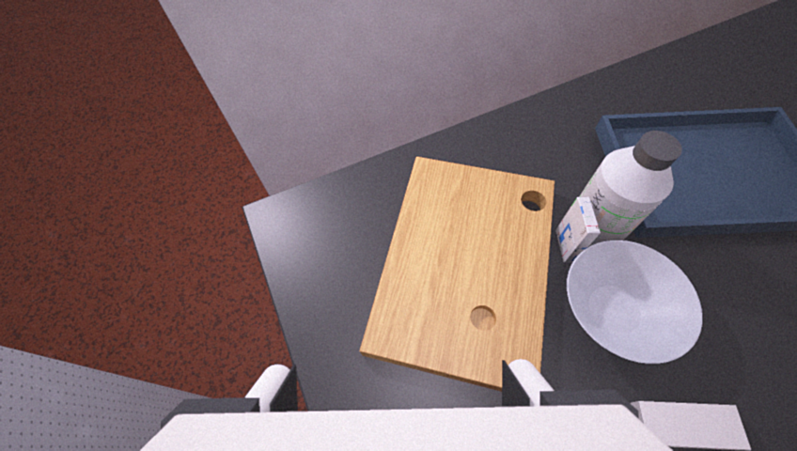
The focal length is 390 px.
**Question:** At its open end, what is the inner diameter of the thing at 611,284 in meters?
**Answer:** around 0.11 m

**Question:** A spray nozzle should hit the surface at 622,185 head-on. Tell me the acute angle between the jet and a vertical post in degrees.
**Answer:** around 57 deg

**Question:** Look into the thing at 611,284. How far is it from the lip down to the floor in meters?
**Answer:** around 0.03 m

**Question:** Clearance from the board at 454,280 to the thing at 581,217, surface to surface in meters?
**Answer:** around 0.01 m

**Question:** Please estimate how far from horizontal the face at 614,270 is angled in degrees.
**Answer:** around 48 deg

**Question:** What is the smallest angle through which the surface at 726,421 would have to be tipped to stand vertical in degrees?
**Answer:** around 90 deg

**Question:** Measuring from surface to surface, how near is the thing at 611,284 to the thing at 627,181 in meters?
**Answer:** around 0.01 m

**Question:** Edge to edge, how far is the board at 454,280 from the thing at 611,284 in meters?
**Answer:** around 0.02 m

